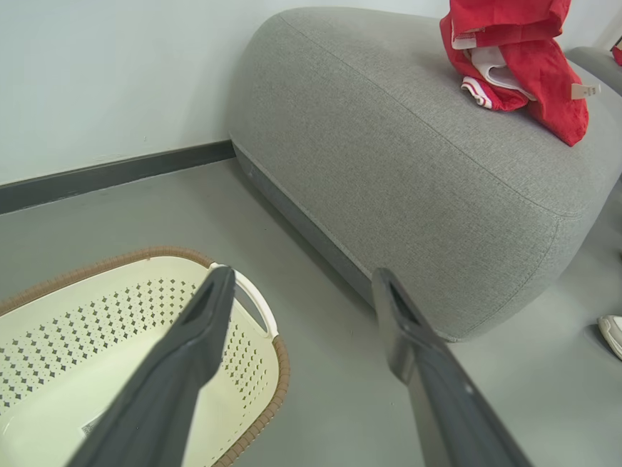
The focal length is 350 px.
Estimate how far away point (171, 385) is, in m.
0.07
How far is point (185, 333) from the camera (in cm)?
8.4
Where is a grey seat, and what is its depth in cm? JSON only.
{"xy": [426, 185], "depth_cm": 40.7}
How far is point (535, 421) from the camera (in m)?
0.58
